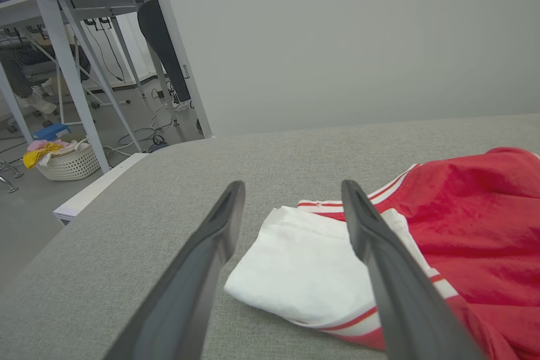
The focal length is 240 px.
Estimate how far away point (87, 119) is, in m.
0.92
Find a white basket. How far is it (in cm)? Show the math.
Position in the image: (73, 165)
Endpoints: (64, 153), (72, 180)
Apparent span = sqrt((72 - 64)**2 + (180 - 153)**2) = 28 px
Actual span ~ 13.3 cm
Distance from the camera = focal length * actual span / apparent span = 240 * 13.3 / 28 = 114.0 cm
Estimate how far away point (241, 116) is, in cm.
70.8
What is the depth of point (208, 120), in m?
0.73
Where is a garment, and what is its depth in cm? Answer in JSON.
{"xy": [501, 211], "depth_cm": 19.3}
